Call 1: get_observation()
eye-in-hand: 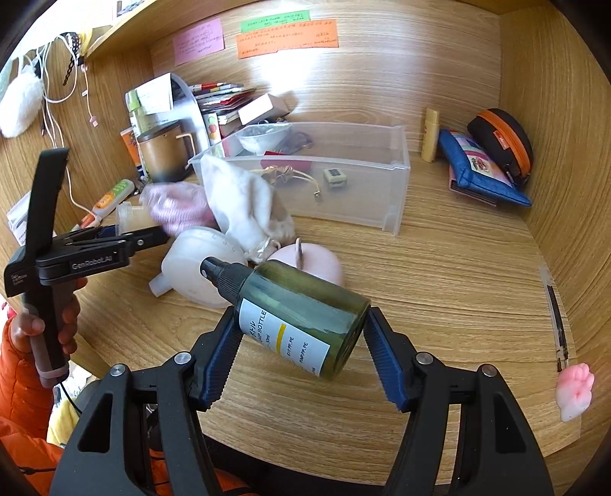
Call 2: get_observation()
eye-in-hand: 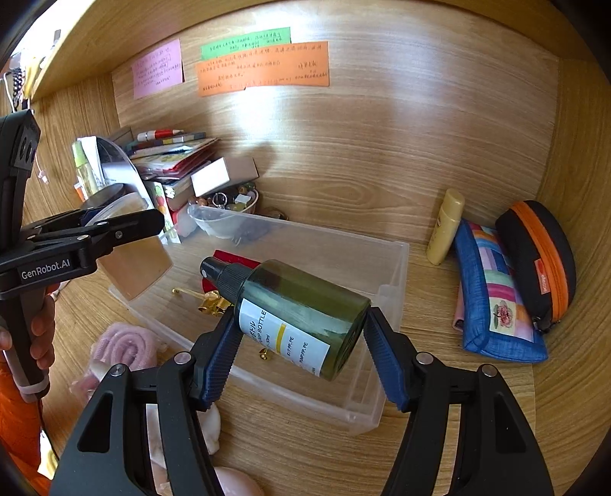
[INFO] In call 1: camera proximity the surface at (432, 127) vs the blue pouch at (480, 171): The blue pouch at (480, 171)
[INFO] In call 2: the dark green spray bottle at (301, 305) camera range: 91 mm
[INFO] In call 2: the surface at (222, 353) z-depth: 80 mm
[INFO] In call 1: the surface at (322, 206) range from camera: 248 mm
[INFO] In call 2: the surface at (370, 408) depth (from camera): 106 mm
